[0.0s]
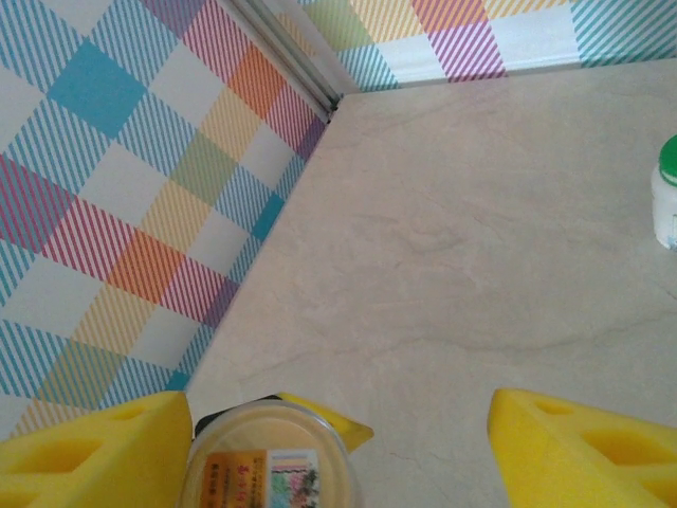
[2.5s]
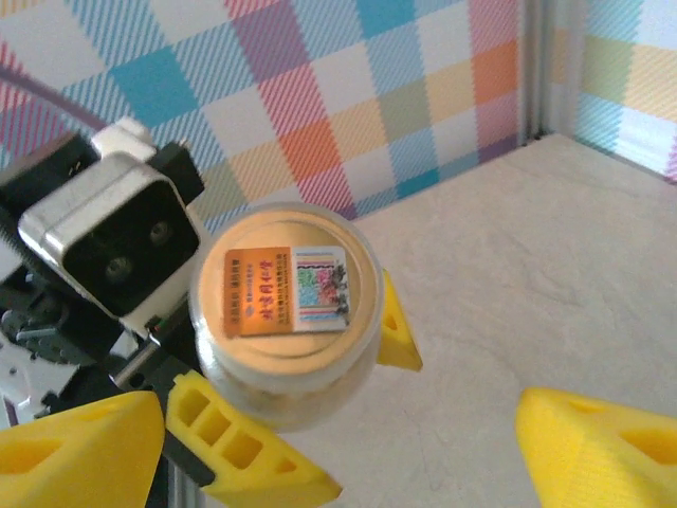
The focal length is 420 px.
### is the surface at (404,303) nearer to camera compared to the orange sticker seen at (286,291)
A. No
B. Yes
A. No

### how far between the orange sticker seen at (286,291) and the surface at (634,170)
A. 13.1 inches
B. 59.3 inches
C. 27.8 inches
C. 27.8 inches

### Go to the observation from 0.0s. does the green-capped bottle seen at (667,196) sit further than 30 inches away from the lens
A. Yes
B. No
B. No

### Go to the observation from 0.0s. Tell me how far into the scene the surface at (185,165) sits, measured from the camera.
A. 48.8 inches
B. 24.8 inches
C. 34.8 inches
B. 24.8 inches

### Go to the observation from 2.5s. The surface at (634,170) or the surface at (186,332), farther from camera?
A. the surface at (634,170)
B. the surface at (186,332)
A. the surface at (634,170)

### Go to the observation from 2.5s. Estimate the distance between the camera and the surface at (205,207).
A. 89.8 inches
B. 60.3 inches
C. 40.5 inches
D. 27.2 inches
D. 27.2 inches

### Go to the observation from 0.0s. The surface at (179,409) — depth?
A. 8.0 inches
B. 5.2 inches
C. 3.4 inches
C. 3.4 inches

